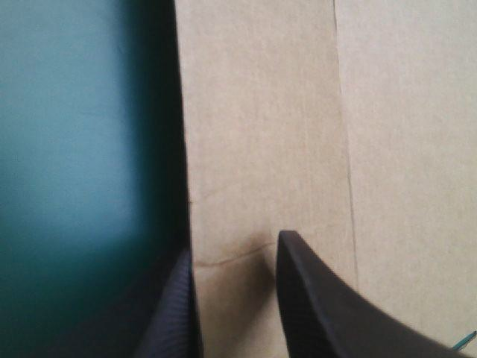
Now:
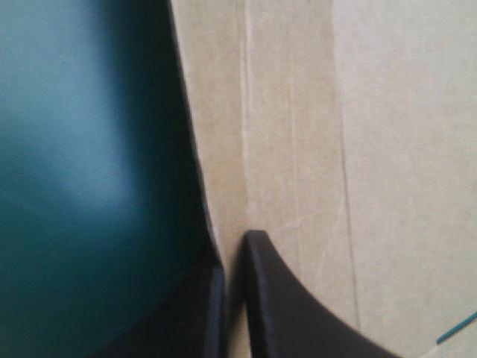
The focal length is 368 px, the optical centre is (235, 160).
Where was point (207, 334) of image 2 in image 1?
on the gripper
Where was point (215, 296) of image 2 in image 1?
on the gripper
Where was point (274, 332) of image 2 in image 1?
on the gripper
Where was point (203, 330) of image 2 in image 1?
on the gripper
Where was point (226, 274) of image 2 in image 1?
on the gripper
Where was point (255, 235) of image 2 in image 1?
on the gripper
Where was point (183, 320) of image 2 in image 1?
on the gripper
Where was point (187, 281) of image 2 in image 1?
on the gripper
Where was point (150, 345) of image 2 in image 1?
on the gripper
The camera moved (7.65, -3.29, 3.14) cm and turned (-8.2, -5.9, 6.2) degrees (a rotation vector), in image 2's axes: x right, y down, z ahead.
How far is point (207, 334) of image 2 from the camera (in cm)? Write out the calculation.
Match in image 1: it moves with the camera, so can't triangulate
Depth by eye ≈ 6.5 cm
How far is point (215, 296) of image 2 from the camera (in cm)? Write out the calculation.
Match in image 1: it moves with the camera, so can't triangulate
Depth by eye ≈ 8.0 cm
